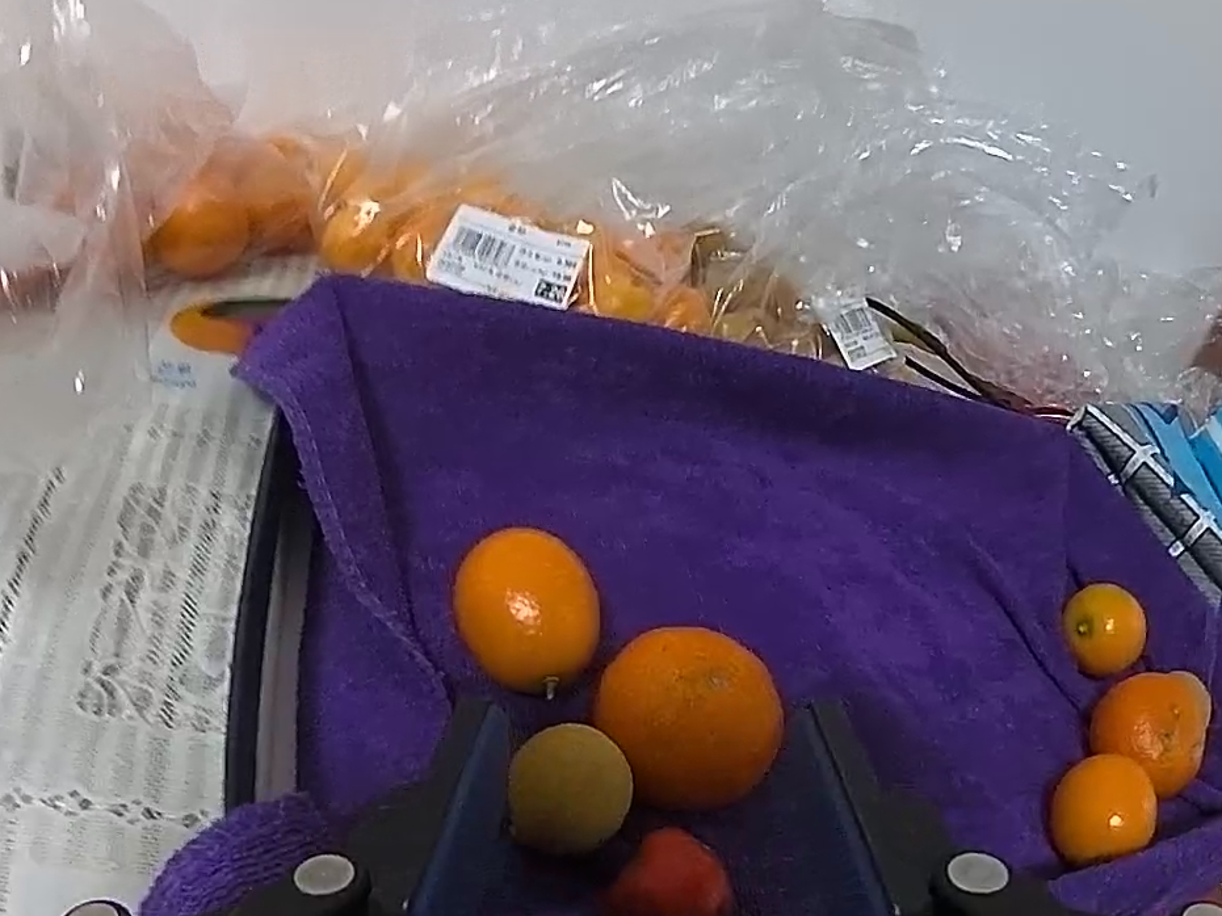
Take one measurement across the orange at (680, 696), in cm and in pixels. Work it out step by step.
True size: about 4.0 cm
Endpoints: (644, 632), (739, 799)
Size in the image = sqrt((739 - 644)^2 + (799 - 632)^2) = 192 px
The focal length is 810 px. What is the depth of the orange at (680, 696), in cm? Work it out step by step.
Distance from the camera = focal length * true size / size in the image = 810 * 4.0 / 192 = 16.9 cm
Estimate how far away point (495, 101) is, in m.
0.322
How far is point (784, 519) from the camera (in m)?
0.265
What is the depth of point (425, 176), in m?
0.305
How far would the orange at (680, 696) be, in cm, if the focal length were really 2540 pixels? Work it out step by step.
Distance from the camera = focal length * true size / size in the image = 2540 * 4.0 / 192 = 52.9 cm
